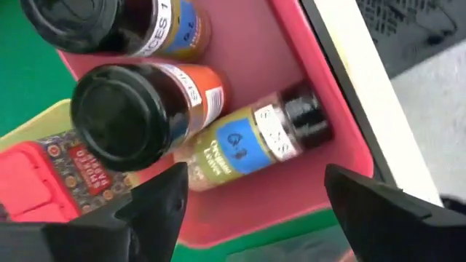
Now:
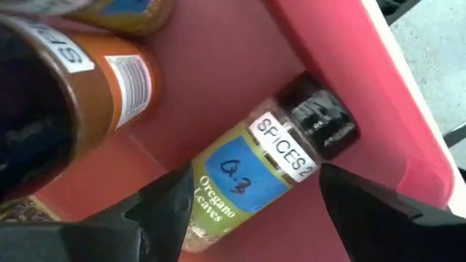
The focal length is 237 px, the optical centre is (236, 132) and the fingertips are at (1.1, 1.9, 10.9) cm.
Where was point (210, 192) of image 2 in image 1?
[216, 153]
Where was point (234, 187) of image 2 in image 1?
[234, 154]
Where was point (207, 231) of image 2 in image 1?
[208, 179]
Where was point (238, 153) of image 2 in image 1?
[242, 130]
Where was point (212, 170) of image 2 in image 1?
[221, 138]
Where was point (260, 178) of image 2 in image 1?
[253, 151]
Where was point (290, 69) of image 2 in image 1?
[293, 74]
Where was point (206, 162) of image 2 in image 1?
[217, 131]
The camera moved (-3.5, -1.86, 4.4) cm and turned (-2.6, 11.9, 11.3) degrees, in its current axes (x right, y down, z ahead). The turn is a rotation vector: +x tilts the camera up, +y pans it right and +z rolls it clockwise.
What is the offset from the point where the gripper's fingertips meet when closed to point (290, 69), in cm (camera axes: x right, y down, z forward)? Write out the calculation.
In image 1: (293, 74)
Lens distortion: small
Without the rotation = (293, 74) rotated by (2.6, -11.9, -11.3) degrees = (230, 59)
Parallax in x = 230 − 290 = -60 px
Pixels from centre = 230 − 236 = -6 px
Depth = (focal length × move right − pixels from centre × move ahead) / parallax = (237 × (-3.5) − (-6) × 4.4) / (-60) = (-829.5 − (-26.4)) / (-60) = -803.1 / (-60) = 13.4 cm
Right of the camera = (x − centre x) × depth / focal length = (290 − 236) × 13.4 / 237 = 3.1 cm
Down from the camera = (y − centre y) × depth / focal length = (69 − 132) × 13.4 / 237 = -3.6 cm
From the fingertips = (right, down, depth) − fingertips = (3.1, -3.6, 13.4) − (1.1, 1.9, 10.9) = (2.0, -5.5, 2.5) cm
Between the fingers? no
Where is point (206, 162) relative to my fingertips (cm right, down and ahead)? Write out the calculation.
In image 1: (217, 131)
Lens distortion: small
Without the rotation = (217, 131) rotated by (2.6, -11.9, -11.3) degrees = (165, 129)
Parallax in x = 165 − 206 = -41 px
Pixels from centre = 165 − 236 = -71 px
Depth = (focal length × move right − pixels from centre × move ahead) / parallax = (237 × (-3.5) − (-71) × 4.4) / (-41) = (-829.5 − (-312.4)) / (-41) = -517.1 / (-41) = 12.6 cm
Right of the camera = (x − centre x) × depth / focal length = (206 − 236) × 12.6 / 237 = -1.6 cm
Down from the camera = (y − centre y) × depth / focal length = (162 − 132) × 12.6 / 237 = 1.6 cm
From the fingertips = (right, down, depth) − fingertips = (-1.6, 1.6, 12.6) − (1.1, 1.9, 10.9) = (-2.7, -0.3, 1.7) cm
Between the fingers? no
